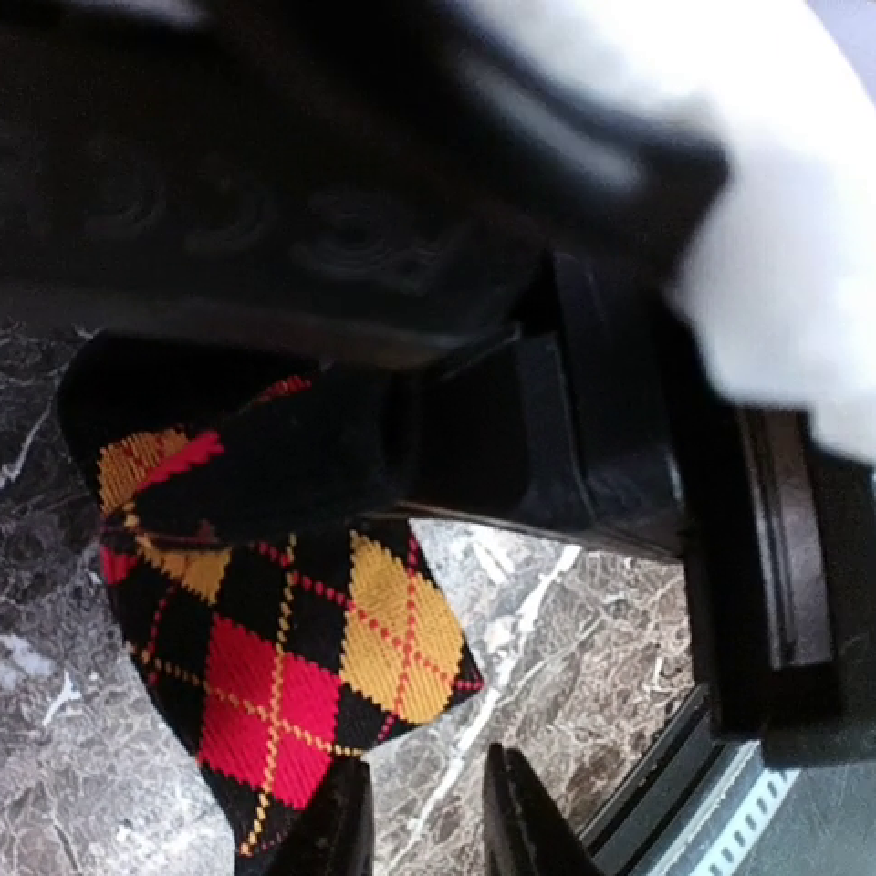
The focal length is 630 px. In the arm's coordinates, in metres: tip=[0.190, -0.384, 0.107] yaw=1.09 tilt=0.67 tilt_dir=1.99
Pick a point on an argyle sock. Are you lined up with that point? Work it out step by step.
Argyle sock: at (292, 630)
Spot straight below the gripper: (296, 661)
Offset right in the image: about 0.000 m
Offset up in the image: about 0.009 m
Image right, in the arm's axes = (cos(yaw), sin(yaw)) = (cos(1.09), sin(1.09)) = (0.462, 0.887)
Image up, in the arm's axes = (-sin(yaw), cos(yaw)) = (-0.887, 0.462)
Move = offset right * image right + offset up * image up = 0.000 * (0.462, 0.887) + 0.009 * (-0.887, 0.462) = (-0.008, 0.004) m
Goal = tip + move = (0.190, -0.384) + (-0.008, 0.004) = (0.182, -0.380) m
Distance to move = sqrt((-0.008)^2 + 0.004^2) = 0.009 m
Lined up (within 0.02 m)? 0.009 < 0.02, so yes
